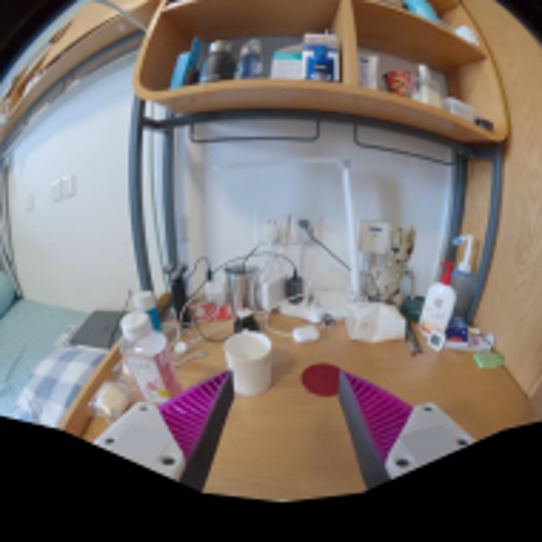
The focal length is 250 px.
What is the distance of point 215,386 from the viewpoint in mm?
129

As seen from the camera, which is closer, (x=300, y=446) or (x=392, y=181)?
(x=300, y=446)

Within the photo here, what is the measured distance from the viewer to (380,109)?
383 mm

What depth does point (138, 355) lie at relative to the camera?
257mm

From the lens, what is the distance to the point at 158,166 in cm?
62.6

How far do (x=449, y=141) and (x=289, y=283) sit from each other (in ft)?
1.82

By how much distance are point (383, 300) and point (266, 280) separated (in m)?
0.30

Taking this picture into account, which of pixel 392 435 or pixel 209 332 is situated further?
pixel 209 332

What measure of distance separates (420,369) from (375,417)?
0.43 meters

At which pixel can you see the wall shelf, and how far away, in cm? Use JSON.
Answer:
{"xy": [320, 78], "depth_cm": 33.1}

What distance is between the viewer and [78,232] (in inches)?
28.66

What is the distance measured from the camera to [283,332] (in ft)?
1.86

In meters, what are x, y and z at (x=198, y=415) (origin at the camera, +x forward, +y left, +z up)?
(0.099, 0.035, -0.067)

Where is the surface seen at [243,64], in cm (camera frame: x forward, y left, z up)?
(32.5, 5.4, 36.9)

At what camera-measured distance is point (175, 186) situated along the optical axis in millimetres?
653

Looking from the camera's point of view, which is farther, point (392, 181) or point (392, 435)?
point (392, 181)

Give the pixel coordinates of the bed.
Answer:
(15, 343)

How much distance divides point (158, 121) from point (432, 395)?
81.9cm

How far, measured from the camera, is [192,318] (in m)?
0.60

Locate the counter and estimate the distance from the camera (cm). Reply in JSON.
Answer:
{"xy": [292, 443], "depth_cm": 29.4}
